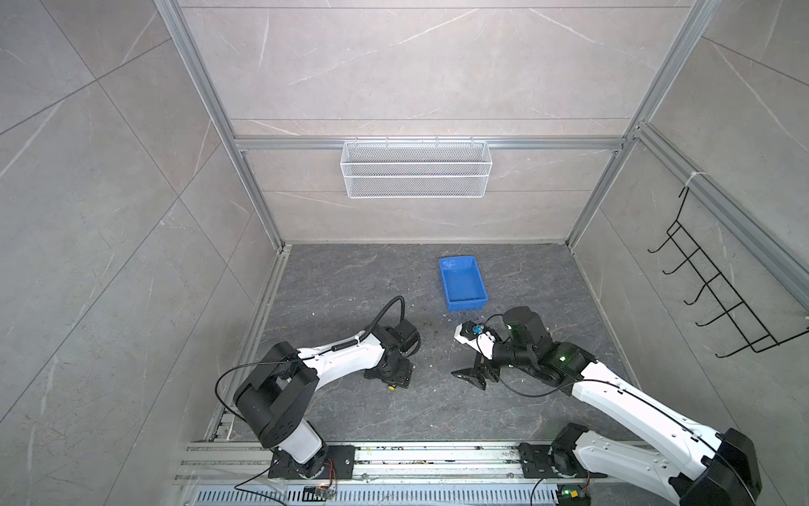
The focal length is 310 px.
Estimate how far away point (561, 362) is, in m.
0.547
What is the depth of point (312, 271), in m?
1.149
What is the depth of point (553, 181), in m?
1.069
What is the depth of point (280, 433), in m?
0.458
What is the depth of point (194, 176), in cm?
79.8
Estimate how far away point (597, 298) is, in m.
1.130
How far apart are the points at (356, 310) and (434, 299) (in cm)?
27.0
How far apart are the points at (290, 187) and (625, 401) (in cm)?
108.4
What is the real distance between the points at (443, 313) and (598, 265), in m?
0.599
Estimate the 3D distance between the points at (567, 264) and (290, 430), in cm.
108.4
